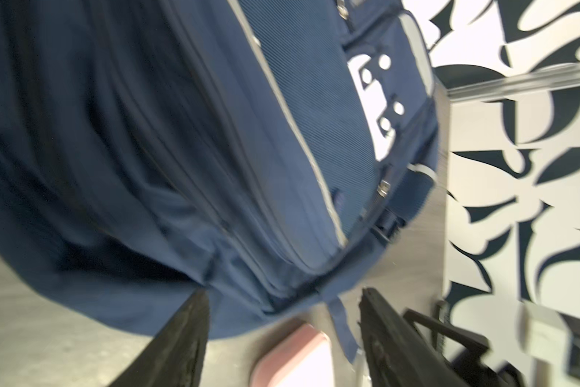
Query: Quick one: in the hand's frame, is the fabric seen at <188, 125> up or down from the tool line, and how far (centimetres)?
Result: 4.6 cm up
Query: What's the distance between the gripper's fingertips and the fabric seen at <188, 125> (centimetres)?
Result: approx 9.5 cm
